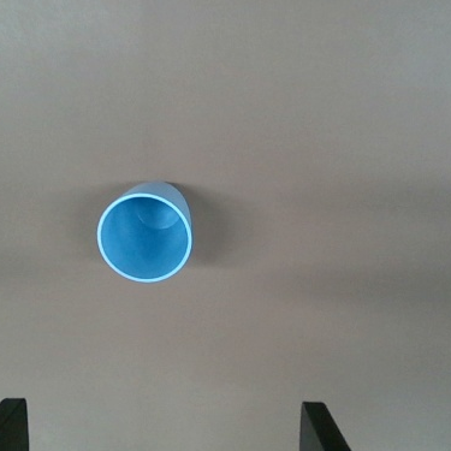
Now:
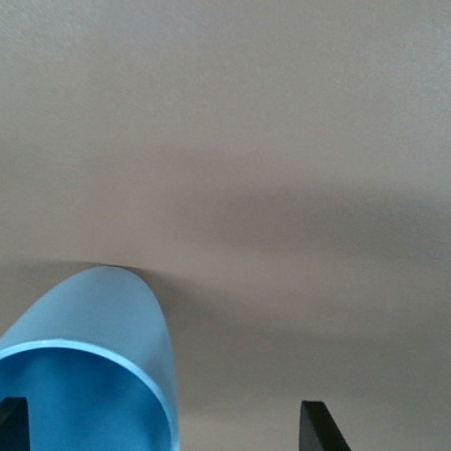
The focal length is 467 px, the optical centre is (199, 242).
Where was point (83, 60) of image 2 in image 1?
[135, 76]
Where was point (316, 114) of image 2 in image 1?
[255, 90]
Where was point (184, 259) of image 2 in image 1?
[195, 174]
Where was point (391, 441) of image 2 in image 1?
[324, 272]
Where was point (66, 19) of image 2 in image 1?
[125, 57]
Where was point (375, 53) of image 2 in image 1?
[281, 55]
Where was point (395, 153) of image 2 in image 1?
[299, 106]
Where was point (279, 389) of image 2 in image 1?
[255, 244]
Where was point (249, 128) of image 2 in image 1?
[221, 101]
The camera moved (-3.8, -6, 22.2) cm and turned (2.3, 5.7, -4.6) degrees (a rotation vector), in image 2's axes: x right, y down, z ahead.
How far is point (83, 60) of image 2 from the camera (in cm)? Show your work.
Match in image 1: (135, 76)
Lens distortion: small
Corrected for the turn = (135, 76) rotated by (-2.3, -5.7, 4.6) degrees = (101, 88)
Disparity in y = 88 - 60 = 28 px
Pixels from centre = 88 - 242 = -154 px
Depth = (focal length · move down - pixels from centre · move ahead) / disparity = (467 · (-6) - (-154) · 22.2) / 28 = (-2802 - (-3418.8)) / 28 = 616.8 / 28 = 22.0 cm
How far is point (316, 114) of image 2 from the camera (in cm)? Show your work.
Match in image 1: (255, 90)
Lens distortion: small
Corrected for the turn = (255, 90) rotated by (-2.3, -5.7, 4.6) degrees = (219, 115)
Disparity in x = 219 - 316 = -97 px
Pixels from centre = 219 - 199 = 20 px
Depth = (focal length · move right - pixels from centre · move ahead) / disparity = (467 · (-3.8) - 20 · 22.2) / (-97) = (-1774.6 - 444) / (-97) = -2218.6 / (-97) = 22.9 cm
